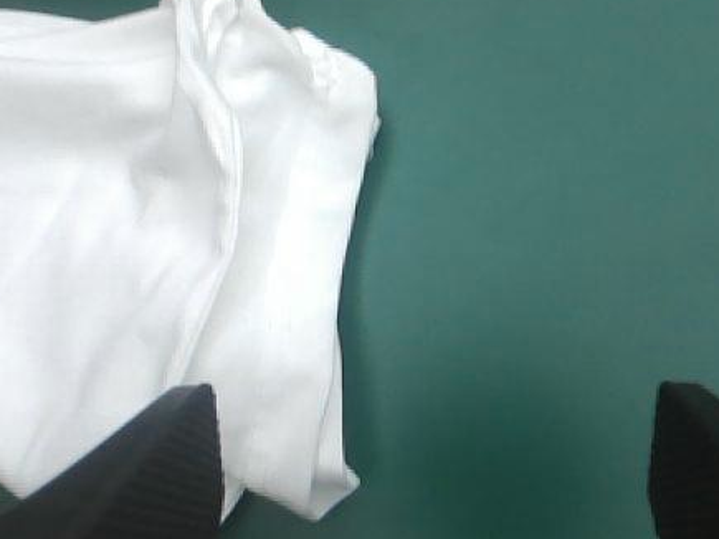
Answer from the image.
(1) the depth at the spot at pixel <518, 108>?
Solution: approx. 11.6 inches
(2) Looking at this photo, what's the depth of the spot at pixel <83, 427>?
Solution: approx. 11.4 inches
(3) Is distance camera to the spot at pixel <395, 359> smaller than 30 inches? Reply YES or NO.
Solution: YES
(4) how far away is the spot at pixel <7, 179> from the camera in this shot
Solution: approx. 12.4 inches
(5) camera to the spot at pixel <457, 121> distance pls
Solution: approx. 11.7 inches
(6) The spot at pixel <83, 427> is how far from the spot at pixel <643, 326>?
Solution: approx. 7.6 inches
